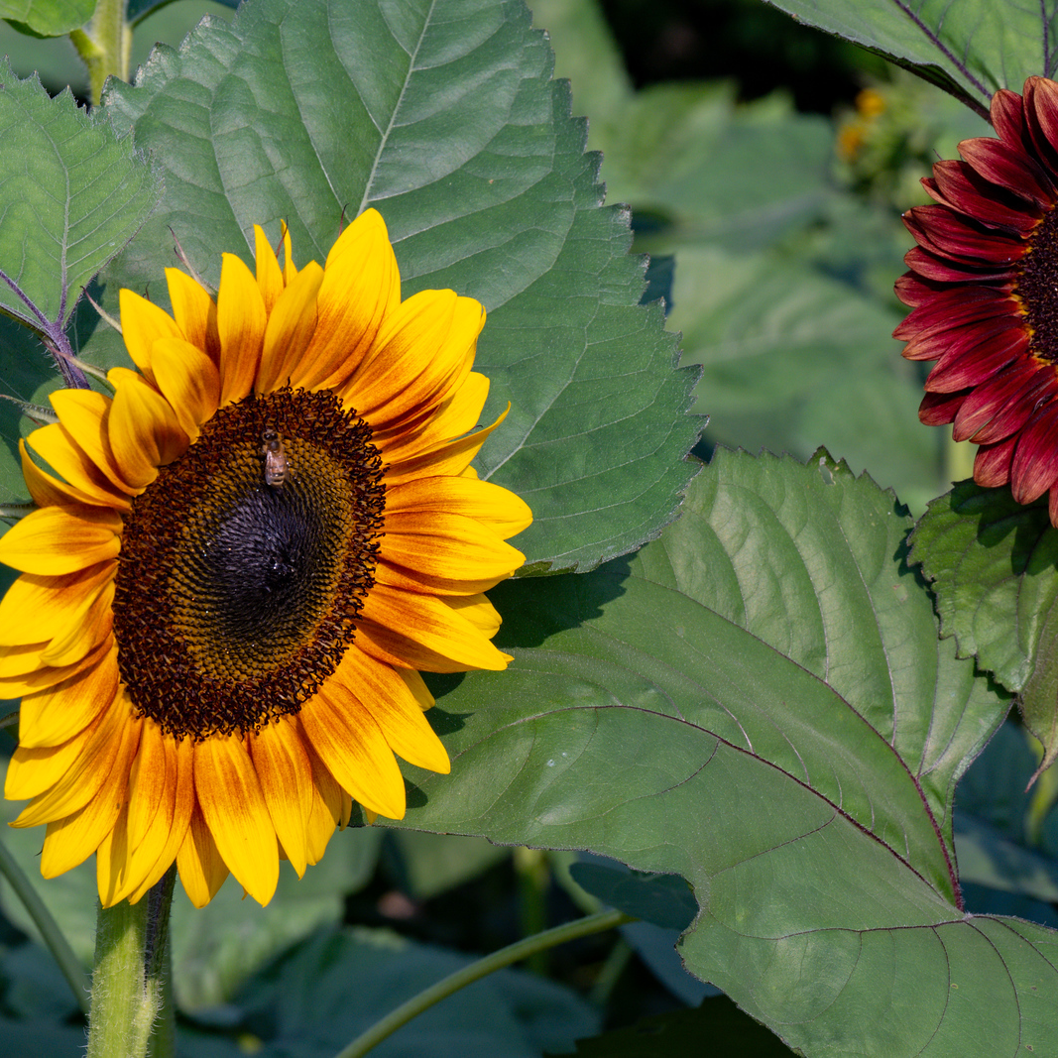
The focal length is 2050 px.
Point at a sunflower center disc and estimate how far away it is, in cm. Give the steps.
Location: (248, 565)
Edges: (173, 733), (327, 394)
Size in the image = sqrt((327 - 173)^2 + (733 - 394)^2) = 372 px
Actual size ≈ 7.9 cm
Distance from the camera = focal length * actual size / size in the image = 2050 * 7.9 / 372 = 43.5 cm
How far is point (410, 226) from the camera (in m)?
0.48
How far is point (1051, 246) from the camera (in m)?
0.49
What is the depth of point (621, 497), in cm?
46.9
